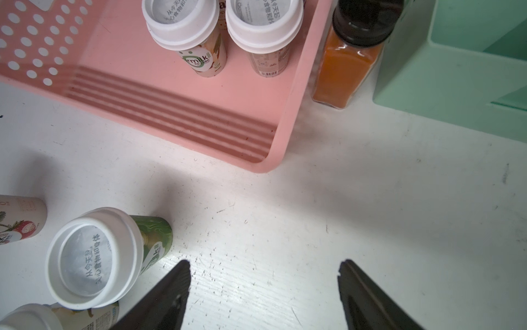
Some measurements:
Operator: To move the yogurt cup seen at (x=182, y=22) away from the middle of the image, do I slide it left or right?
Robot: left
Operator: If the yogurt cup were slid left in the camera's view with the gripper held still, would the two get closer?
Robot: no
